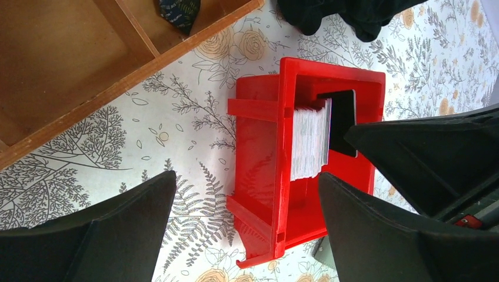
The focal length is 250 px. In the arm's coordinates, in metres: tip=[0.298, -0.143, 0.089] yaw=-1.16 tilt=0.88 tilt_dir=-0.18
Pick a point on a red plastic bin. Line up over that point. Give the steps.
Red plastic bin: at (274, 205)
Spot straight below the gripper: (193, 151)
Error right in the image ≈ 0.030 m
Error up in the image ≈ -0.029 m
Image right, in the arm's axes = (cos(yaw), sin(yaw)) = (cos(-1.16), sin(-1.16)) = (0.399, -0.917)
Image up, in the arm's axes = (-sin(yaw), cos(yaw)) = (0.917, 0.399)
Move = error right × image right + error up × image up = 0.030 × (0.399, -0.917) + (-0.029) × (0.917, 0.399) = (-0.015, -0.039) m
Goal = tip + move = (0.298, -0.143) + (-0.015, -0.039) = (0.283, -0.182) m
Distance to move = √((-0.015)² + (-0.039)²) = 0.042 m
Lined up before moving (within 0.02 m)? 0.042 ≥ 0.02, so no
